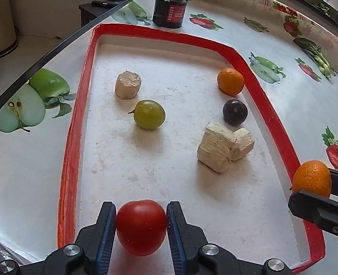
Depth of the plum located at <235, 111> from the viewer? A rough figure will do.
22 centimeters
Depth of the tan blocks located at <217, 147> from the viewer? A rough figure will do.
17 centimeters
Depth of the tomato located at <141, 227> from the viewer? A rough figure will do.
11 centimeters
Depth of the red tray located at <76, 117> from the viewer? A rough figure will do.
16 centimeters
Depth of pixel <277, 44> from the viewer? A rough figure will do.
47 centimeters
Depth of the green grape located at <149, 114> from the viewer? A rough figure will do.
19 centimeters
